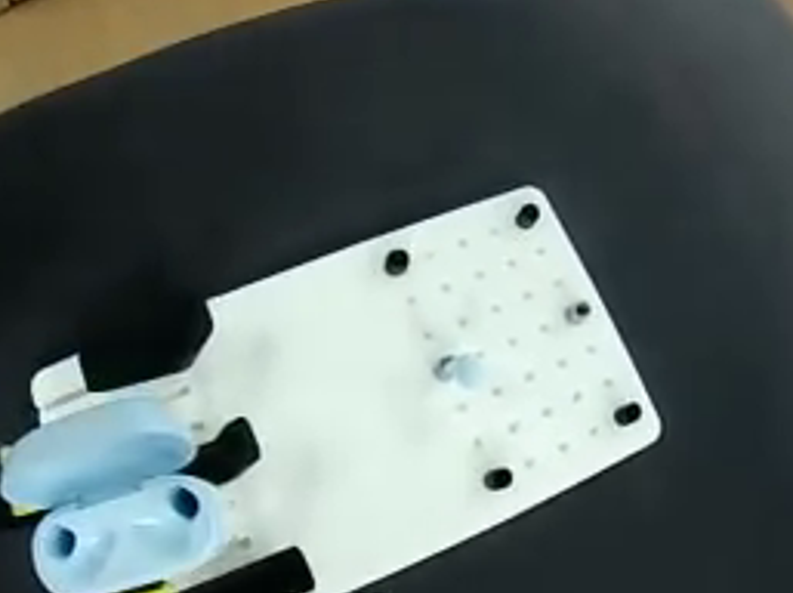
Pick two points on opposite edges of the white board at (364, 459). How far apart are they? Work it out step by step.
Actual size ≈ 15.8 cm
Edge pixels: (292, 268), (404, 566)
Apparent size = √((404 − 292)² + (566 − 268)²) = 318 px
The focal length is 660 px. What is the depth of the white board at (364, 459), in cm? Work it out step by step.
Depth = focal length × actual size / apparent size = 660 × 15.8 / 318 = 32.8 cm
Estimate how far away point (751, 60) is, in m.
0.415
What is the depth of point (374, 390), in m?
0.318
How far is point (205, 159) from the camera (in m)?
0.344
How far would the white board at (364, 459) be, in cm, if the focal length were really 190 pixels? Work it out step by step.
Depth = focal length × actual size / apparent size = 190 × 15.8 / 318 = 9.4 cm
